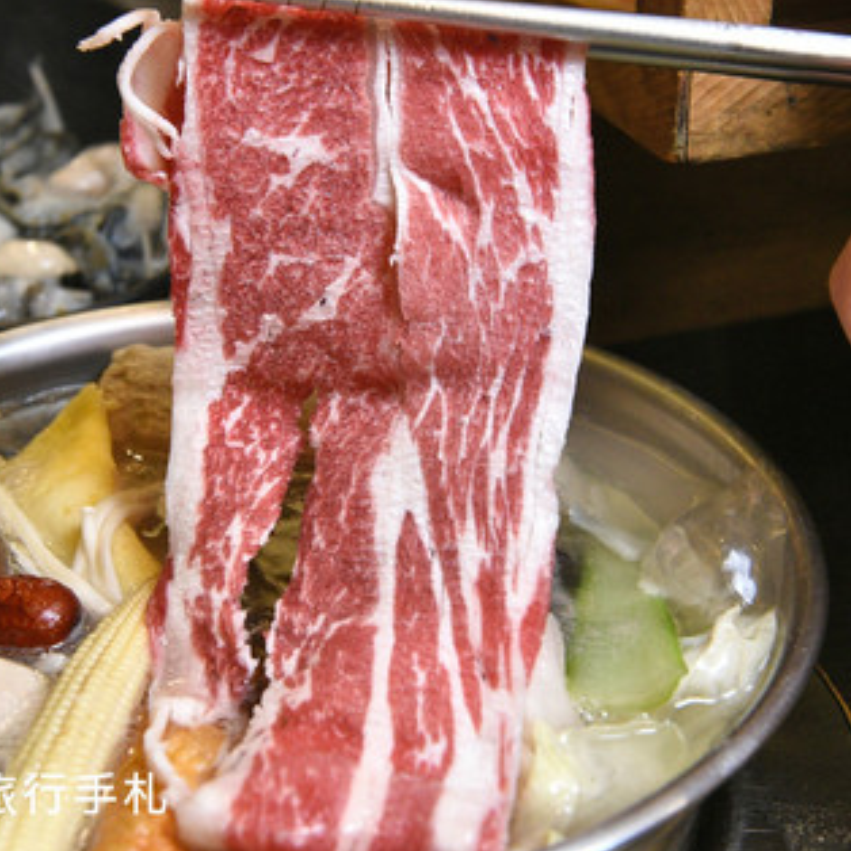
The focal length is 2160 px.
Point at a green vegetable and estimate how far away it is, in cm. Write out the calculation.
Position in the image: (619, 640)
Opposite edges: (603, 546), (632, 714)
Size in pixels = √((632 - 603)² + (714 - 546)²) = 170 px
Actual size ≈ 3.2 cm
Distance from the camera = focal length × actual size / size in pixels = 2160 × 3.2 / 170 = 40.7 cm
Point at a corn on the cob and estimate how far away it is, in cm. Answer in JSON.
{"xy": [69, 752], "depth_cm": 37.3}
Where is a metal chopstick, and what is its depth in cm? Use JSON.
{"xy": [632, 36], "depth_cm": 35.7}
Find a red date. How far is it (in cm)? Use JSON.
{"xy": [1, 613], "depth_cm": 40.6}
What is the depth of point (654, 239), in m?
0.515
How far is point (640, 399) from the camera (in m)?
0.441
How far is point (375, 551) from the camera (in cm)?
39.3
